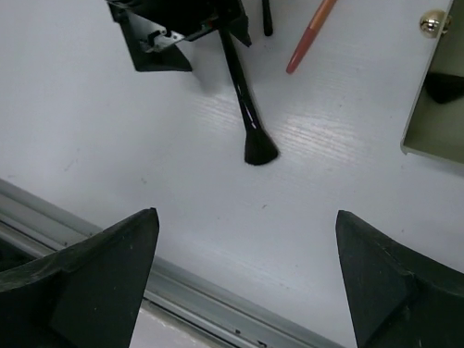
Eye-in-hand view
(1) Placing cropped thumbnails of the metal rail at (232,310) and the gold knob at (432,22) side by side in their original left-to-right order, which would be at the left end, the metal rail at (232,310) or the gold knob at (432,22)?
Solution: The metal rail.
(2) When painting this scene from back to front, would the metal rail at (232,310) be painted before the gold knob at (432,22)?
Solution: Yes.
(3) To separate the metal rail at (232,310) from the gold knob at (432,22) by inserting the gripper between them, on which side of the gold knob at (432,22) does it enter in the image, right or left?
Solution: Left.
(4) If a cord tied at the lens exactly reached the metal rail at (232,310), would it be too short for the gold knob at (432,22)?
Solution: No.
